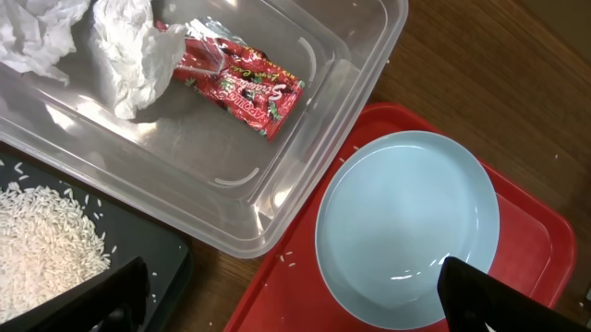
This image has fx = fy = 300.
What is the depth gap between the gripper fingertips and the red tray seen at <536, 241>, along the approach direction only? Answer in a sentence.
The approach-axis offset between the TCP and the red tray seen at <536, 241> is 7.3 inches.
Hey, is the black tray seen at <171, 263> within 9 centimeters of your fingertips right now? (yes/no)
no
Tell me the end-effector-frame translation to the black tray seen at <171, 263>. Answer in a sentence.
It's 4.2 inches to the left, 4.5 inches down and 4.8 inches forward.
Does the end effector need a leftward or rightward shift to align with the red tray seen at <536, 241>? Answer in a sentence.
Aligning the TCP with the red tray seen at <536, 241> requires a shift to the right.
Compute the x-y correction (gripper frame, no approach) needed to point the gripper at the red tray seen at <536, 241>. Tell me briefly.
You'd move 10.4 inches to the right and 5.6 inches down.
